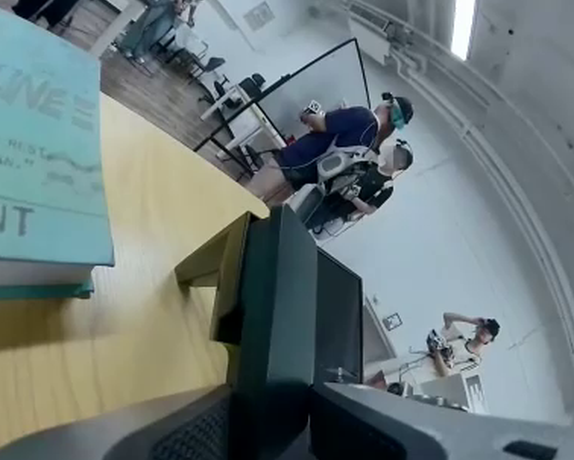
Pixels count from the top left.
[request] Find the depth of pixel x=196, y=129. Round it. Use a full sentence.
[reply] The estimated depth of pixel x=196, y=129 from the camera is 275 centimetres.
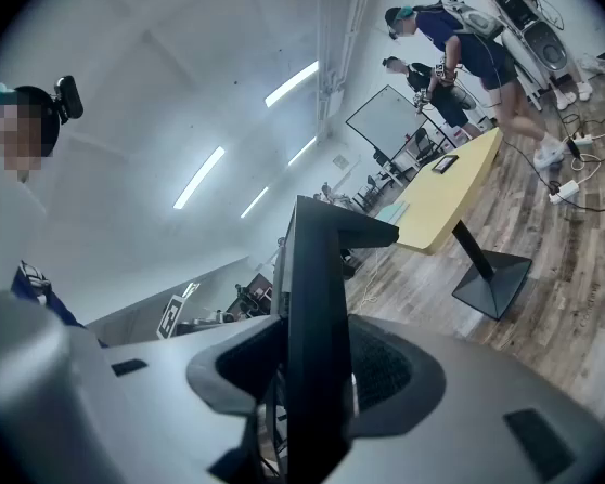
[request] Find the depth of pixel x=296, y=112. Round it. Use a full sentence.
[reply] The estimated depth of pixel x=296, y=112 from the camera is 359 centimetres.
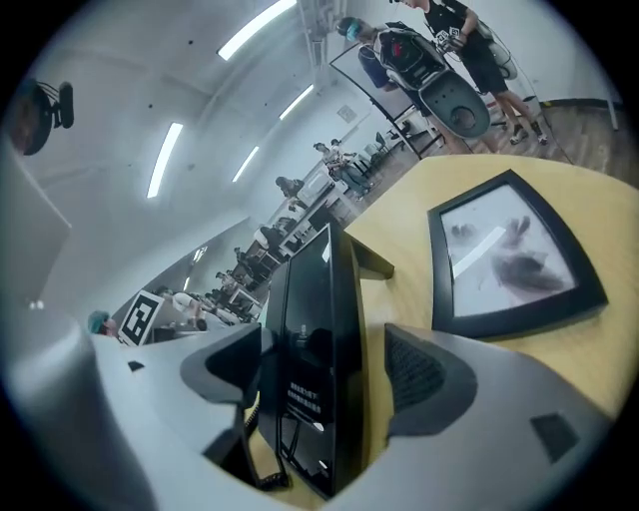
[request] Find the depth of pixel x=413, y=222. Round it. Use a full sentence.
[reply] The estimated depth of pixel x=413, y=222 from the camera is 20 centimetres.
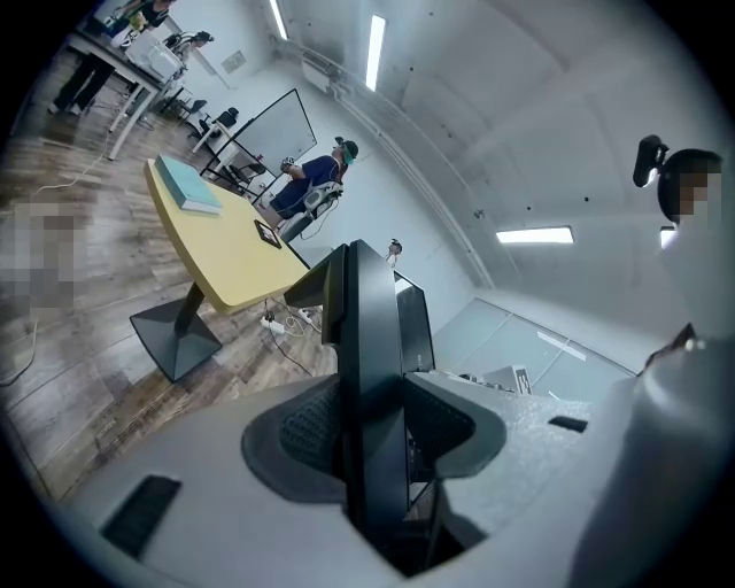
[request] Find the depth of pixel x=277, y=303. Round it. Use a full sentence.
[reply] The estimated depth of pixel x=277, y=303 from the camera is 169 centimetres.
